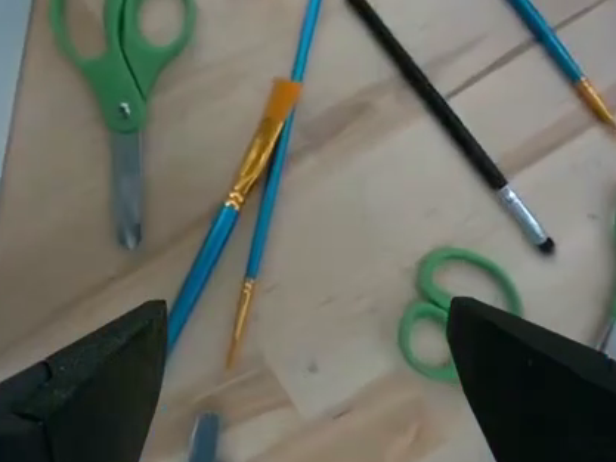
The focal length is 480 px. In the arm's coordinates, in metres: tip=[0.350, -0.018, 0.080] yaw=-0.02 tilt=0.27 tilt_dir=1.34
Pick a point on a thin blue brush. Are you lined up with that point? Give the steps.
Thin blue brush: pixel (269, 200)
Where the gripper would land: (277, 261)
Gap right in the picture ≈ -0.004 m
Gap up in the picture ≈ 0.026 m
Picture right, in the arm's axes = (cos(yaw), sin(yaw)) = (cos(-0.02), sin(-0.02)) = (1.000, -0.020)
Picture up, in the arm's axes = (-sin(yaw), cos(yaw)) = (0.020, 1.000)
Move = gap right × picture right + gap up × picture up = -0.004 × (1.000, -0.020) + 0.026 × (0.020, 1.000) = (-0.003, 0.026) m
New position = tip + move = (0.350, -0.018) + (-0.003, 0.026) = (0.347, 0.008) m
Distance to move = √((-0.003)² + 0.026²) = 0.026 m
Lined up (within 0.02 m)? 0.026 ≥ 0.02, so no
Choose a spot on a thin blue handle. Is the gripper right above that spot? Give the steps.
Thin blue handle: pixel (220, 231)
Where the gripper would land: (277, 261)
Gap right in the picture ≈ -0.024 m
Gap up in the picture ≈ 0.014 m
Picture right, in the arm's axes = (cos(yaw), sin(yaw)) = (cos(-0.02), sin(-0.02)) = (1.000, -0.020)
Picture up, in the arm's axes = (-sin(yaw), cos(yaw)) = (0.020, 1.000)
Move = gap right × picture right + gap up × picture up = -0.024 × (1.000, -0.020) + 0.014 × (0.020, 1.000) = (-0.024, 0.014) m
New position = tip + move = (0.350, -0.018) + (-0.024, 0.014) = (0.326, -0.004) m
Distance to move = √((-0.024)² + 0.014²) = 0.028 m
Lined up (within 0.02 m)? 0.028 ≥ 0.02, so no
